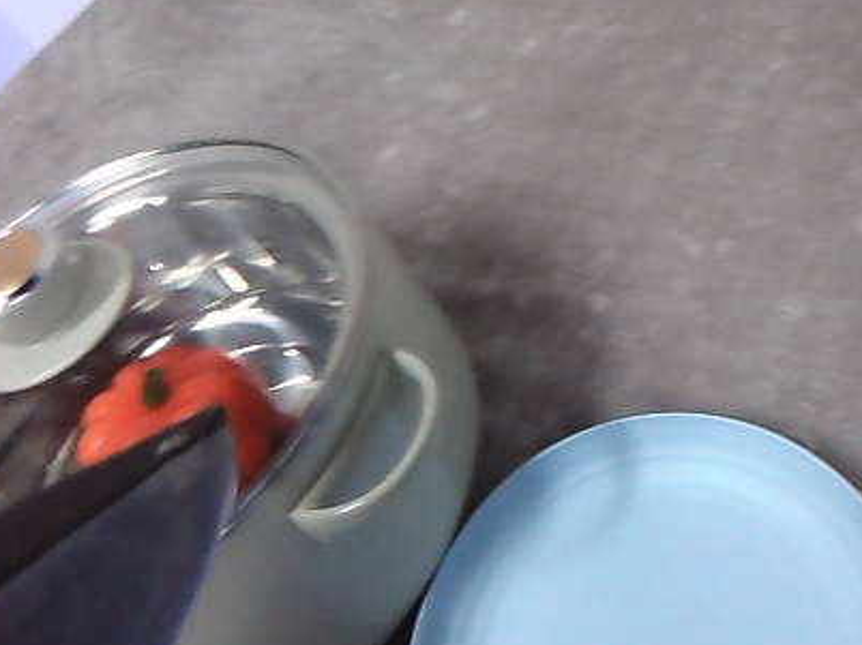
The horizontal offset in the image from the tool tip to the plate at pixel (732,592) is 6.4 centimeters right.
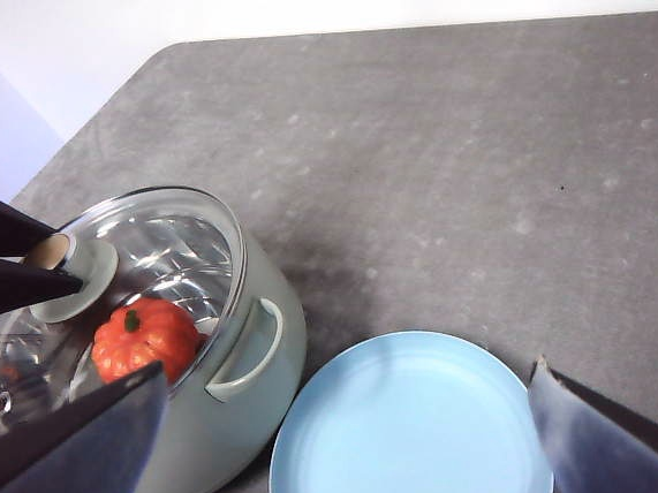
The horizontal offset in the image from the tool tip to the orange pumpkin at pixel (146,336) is 15.7 centimeters left.
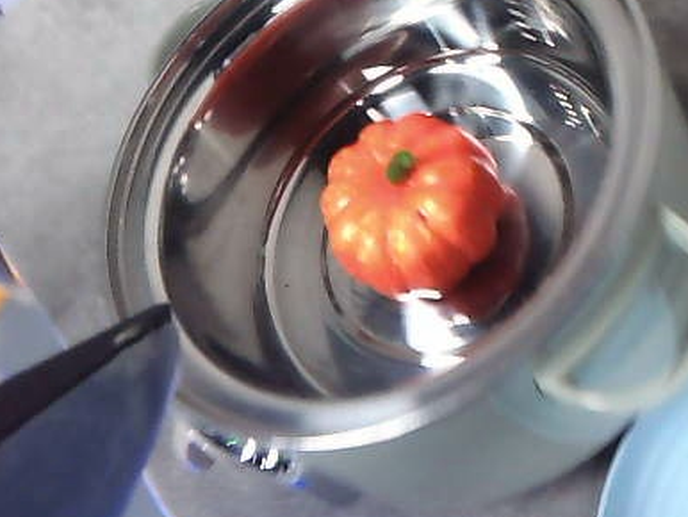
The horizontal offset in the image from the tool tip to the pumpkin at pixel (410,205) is 2.0 centimeters left.
